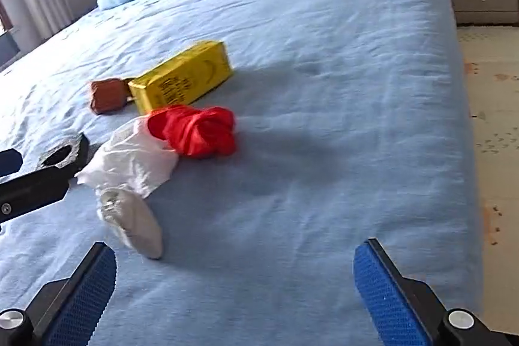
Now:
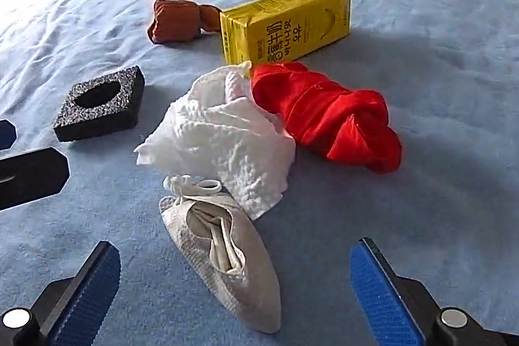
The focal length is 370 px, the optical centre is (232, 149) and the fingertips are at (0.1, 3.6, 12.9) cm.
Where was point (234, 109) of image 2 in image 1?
[131, 140]
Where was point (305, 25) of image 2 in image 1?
[191, 76]
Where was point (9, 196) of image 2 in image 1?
[25, 204]
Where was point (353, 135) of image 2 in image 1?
[197, 136]
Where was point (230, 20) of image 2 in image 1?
[134, 85]
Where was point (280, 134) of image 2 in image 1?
[165, 150]
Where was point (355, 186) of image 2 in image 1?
[216, 170]
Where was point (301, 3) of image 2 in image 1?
[184, 61]
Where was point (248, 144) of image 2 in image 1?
[137, 157]
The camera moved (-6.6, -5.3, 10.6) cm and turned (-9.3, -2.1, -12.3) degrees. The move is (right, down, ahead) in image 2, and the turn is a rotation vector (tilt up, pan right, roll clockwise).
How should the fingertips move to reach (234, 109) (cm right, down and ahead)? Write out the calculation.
Match in image 1: (131, 140)
Lens distortion: small
With the camera's turn undone = (131, 140) rotated by (9.3, 2.1, 12.3) degrees = (154, 60)
Disparity in x = 154 - 234 = -80 px
Pixels from centre = 154 - 232 = -78 px
Depth = (focal length * move right - pixels from centre * move ahead) / disparity = (370 * (-6.6) - (-78) * 10.6) / (-80) = (-2442 - (-826.8)) / (-80) = -1615.2 / (-80) = 20.2 cm
Right of the camera = (x - centre x) * depth / focal length = (234 - 232) * 20.2 / 370 = 0.1 cm
Down from the camera = (y - centre y) * depth / focal length = (109 - 149) * 20.2 / 370 = -2.2 cm
From the fingertips = (right, down, depth) - fingertips = (0.1, -2.2, 20.2) - (0.1, 3.6, 12.9) = (0.0, -5.8, 7.3) cm
Between the fingers? no
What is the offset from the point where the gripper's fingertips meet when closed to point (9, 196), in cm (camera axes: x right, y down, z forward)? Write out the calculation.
Match in image 1: (25, 204)
Lens distortion: too large to triangulate
Estimated depth ≈ 11.3 cm
Right of the camera ≈ -7.9 cm
Down from the camera ≈ 1.6 cm
From the fingertips = (right, down, depth) - fingertips = (-7.9, 1.6, 11.3) - (0.1, 3.6, 12.9) = (-8.0, -2.0, -1.6) cm
Between the fingers? no
